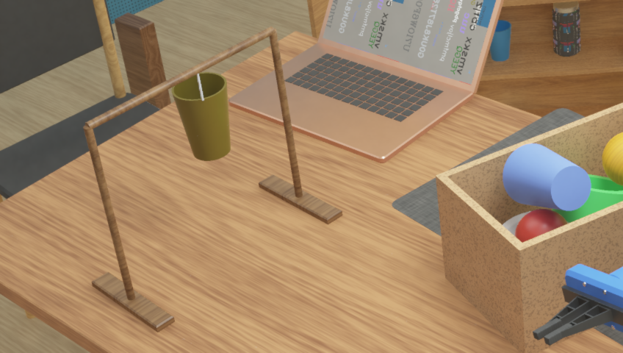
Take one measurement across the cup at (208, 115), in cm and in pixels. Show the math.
True size ≈ 6.7 cm
Edges: (183, 125), (228, 109)
Size in pixels = √((228 - 183)² + (125 - 109)²) = 48 px
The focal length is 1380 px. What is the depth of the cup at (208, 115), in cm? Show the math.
Distance from the camera = focal length · true size / size in pixels = 1380 · 6.7 / 48 = 192.6 cm
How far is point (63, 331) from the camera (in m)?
1.941
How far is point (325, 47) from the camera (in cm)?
247.8
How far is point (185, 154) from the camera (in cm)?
225.9
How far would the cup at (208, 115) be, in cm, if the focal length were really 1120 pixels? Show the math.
Distance from the camera = focal length · true size / size in pixels = 1120 · 6.7 / 48 = 156.3 cm
